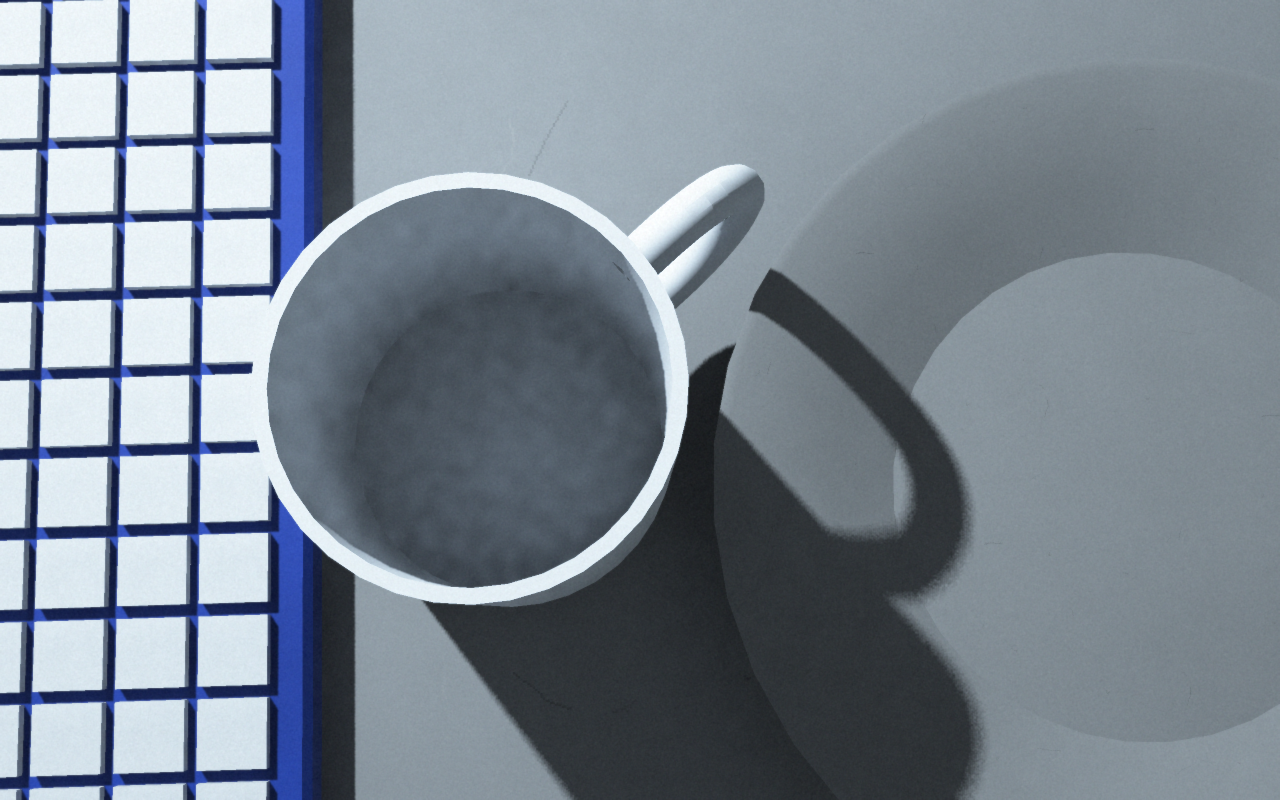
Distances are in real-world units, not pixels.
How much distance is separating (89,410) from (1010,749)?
233 mm

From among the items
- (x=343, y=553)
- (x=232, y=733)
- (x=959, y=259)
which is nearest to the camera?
(x=343, y=553)

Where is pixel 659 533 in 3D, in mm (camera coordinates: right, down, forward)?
(5, 33, 356)

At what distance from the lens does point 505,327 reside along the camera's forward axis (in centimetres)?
35.9

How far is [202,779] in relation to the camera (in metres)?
0.333

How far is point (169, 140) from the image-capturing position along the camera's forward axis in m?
0.355

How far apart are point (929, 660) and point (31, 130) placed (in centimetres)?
25.3

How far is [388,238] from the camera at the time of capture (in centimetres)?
29.1

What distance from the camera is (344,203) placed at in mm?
368

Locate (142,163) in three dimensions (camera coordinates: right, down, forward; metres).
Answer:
(-0.121, -0.058, 0.351)

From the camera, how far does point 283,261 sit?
0.351m

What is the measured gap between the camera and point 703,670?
0.351m

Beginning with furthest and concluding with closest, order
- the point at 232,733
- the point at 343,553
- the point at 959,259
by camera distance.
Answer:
the point at 959,259
the point at 232,733
the point at 343,553

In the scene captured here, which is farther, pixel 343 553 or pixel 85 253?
pixel 85 253

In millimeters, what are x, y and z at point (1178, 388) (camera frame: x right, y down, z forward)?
(134, -3, 358)

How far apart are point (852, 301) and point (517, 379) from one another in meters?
0.085

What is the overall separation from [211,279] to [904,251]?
169 mm

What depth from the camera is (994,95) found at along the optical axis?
1.157 ft

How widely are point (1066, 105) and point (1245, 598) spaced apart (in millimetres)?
128

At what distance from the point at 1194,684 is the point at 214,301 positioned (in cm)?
25.3

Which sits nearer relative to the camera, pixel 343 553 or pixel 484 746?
pixel 343 553

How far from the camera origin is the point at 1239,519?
35.4cm

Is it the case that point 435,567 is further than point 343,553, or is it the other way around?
point 435,567
